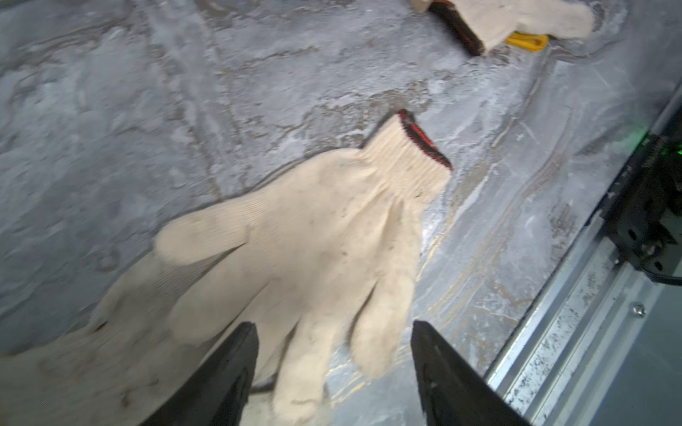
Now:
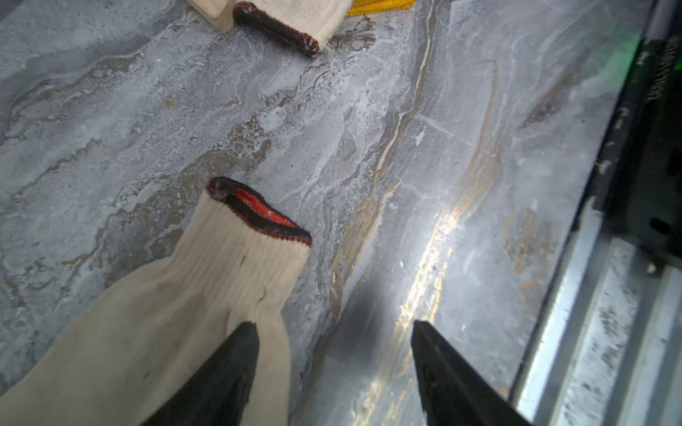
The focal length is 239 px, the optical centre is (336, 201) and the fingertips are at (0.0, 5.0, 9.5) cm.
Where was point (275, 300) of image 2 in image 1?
[425, 200]
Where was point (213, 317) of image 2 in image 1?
[386, 197]
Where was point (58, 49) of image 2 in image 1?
out of view
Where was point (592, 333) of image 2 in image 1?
[581, 283]
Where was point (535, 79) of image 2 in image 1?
[589, 129]
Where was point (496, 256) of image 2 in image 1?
[544, 224]
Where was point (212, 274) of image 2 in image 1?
[387, 169]
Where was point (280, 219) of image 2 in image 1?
[439, 151]
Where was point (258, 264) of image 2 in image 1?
[419, 174]
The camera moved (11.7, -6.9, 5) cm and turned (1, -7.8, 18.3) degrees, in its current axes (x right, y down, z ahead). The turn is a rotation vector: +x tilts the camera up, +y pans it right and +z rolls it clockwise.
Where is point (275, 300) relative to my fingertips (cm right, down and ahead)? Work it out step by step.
Match in image 1: (425, 200)
Lens distortion: small
Corrected for the turn = (425, 200) rotated by (-1, 7.8, -18.3) degrees = (459, 169)
Parallax in x = 459 - 275 = 184 px
Pixels from centre = 459 - 336 = 123 px
Depth = (focal length * move right - pixels from centre * move ahead) / parallax = (239 * 11.7 - 123 * 5) / 184 = (2796.3 - 615) / 184 = 2181.3 / 184 = 11.9 cm
Right of the camera ≈ -3.0 cm
Down from the camera ≈ 4.6 cm
Offset = (right, down, depth) - fingertips = (-3.0, 4.6, 11.9) - (0.0, 5.0, 9.5) = (-3.0, -0.4, 2.4) cm
Is that point where the fingertips would close? no
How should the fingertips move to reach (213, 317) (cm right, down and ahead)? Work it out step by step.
Match in image 1: (386, 197)
Lens distortion: small
Corrected for the turn = (386, 197) rotated by (-1, 7.8, -18.3) degrees = (417, 180)
Parallax in x = 417 - 213 = 204 px
Pixels from centre = 417 - 336 = 81 px
Depth = (focal length * move right - pixels from centre * move ahead) / parallax = (239 * 11.7 - 81 * 5) / 204 = (2796.3 - 405) / 204 = 2391.3 / 204 = 11.7 cm
Right of the camera ≈ -6.0 cm
Down from the camera ≈ 5.4 cm
Offset = (right, down, depth) - fingertips = (-6.0, 5.4, 11.7) - (0.0, 5.0, 9.5) = (-6.0, 0.4, 2.2) cm
Is that point where the fingertips would close? no
